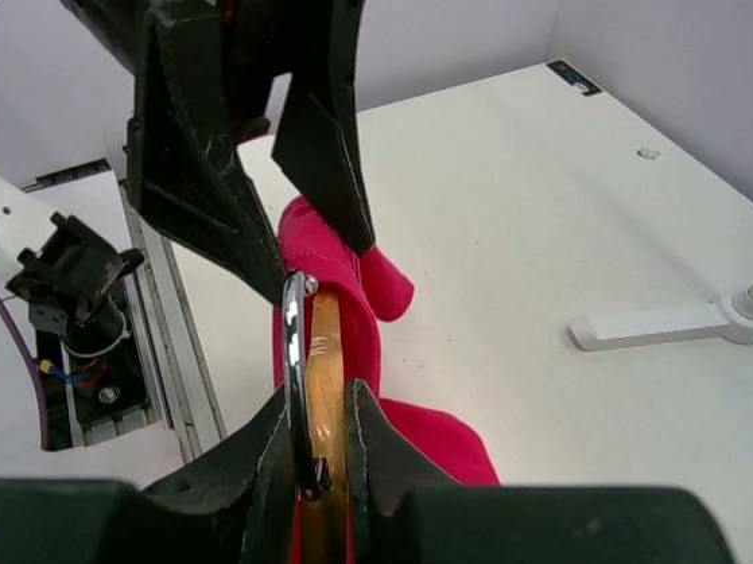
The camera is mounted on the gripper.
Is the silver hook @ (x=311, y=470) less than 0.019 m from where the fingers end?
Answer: nope
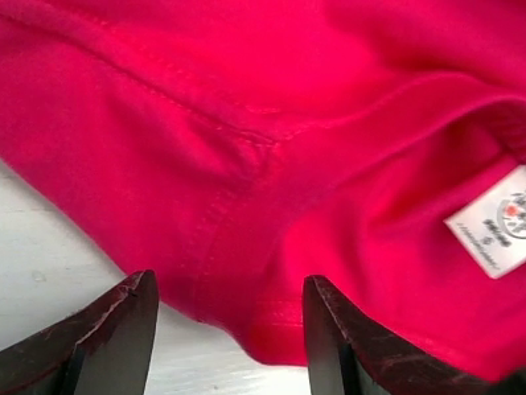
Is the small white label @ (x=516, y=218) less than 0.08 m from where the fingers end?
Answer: nope
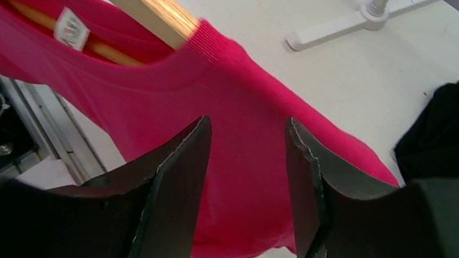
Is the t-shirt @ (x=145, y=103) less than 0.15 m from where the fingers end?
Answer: yep
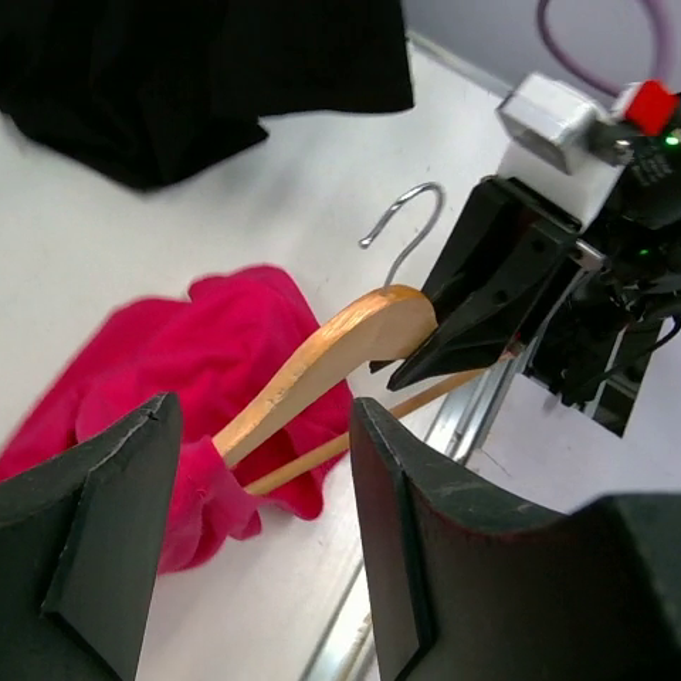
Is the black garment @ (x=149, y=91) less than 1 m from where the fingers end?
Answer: yep
